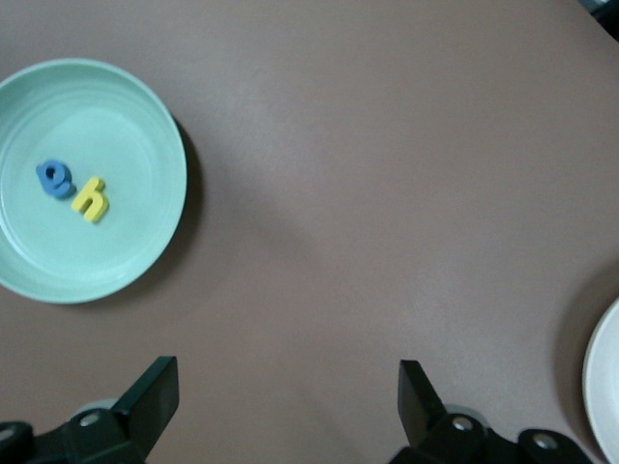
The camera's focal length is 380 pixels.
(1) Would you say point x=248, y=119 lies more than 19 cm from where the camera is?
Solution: yes
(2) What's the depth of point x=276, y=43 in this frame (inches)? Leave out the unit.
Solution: 12.9
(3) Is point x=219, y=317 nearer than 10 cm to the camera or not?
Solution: no
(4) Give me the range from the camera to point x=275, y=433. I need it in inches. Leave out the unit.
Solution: 12.4
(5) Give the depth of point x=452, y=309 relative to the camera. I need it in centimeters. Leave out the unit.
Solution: 31.3
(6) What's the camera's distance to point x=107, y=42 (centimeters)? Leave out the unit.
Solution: 33.5
